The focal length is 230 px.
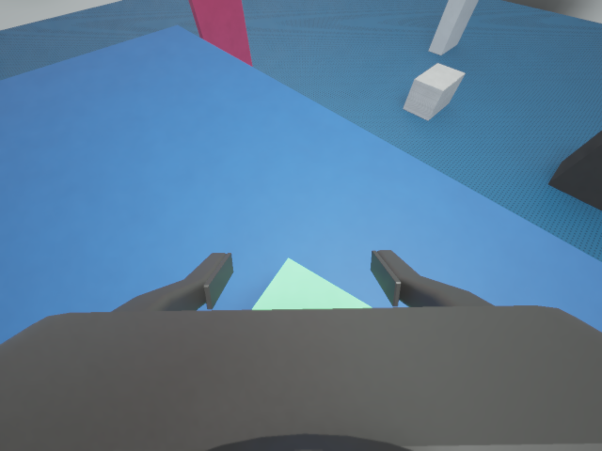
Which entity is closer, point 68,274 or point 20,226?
point 68,274

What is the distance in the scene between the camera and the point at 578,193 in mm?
1234

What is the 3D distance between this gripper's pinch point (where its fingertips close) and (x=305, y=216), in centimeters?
20.4

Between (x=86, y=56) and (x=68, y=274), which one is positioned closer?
(x=68, y=274)

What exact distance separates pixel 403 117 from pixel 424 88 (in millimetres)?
200

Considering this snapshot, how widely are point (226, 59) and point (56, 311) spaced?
59.3 cm

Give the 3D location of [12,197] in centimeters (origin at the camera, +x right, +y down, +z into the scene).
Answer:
(-42.7, -4.1, 34.1)

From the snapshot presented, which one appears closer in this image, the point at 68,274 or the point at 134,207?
the point at 68,274

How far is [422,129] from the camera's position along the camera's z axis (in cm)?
157.4

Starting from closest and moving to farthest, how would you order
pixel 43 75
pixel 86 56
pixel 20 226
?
pixel 20 226, pixel 43 75, pixel 86 56

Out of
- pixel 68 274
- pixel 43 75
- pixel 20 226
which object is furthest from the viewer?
pixel 43 75

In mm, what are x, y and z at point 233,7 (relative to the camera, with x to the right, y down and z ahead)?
(-342, -1107, 1170)

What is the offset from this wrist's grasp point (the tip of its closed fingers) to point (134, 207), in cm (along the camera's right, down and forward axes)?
(-23.9, -4.5, 21.2)

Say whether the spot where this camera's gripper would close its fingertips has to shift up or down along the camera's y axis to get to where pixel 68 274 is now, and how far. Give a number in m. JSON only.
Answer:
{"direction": "down", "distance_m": 0.041}

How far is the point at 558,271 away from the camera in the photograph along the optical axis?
27.6 cm

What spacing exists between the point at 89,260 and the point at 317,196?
12.00 inches

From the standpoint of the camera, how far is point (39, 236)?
306 mm

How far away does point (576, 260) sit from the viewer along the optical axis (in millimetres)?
283

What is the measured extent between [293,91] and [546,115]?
2.179 metres

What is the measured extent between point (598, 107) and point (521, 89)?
0.505m

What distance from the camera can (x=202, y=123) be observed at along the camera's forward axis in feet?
1.412

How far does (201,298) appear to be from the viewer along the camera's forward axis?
91 millimetres

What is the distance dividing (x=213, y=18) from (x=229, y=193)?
1.301 m

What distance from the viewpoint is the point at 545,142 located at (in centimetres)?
149.6

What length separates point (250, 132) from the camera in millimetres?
417

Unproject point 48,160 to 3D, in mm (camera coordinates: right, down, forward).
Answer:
(-419, -109, 382)
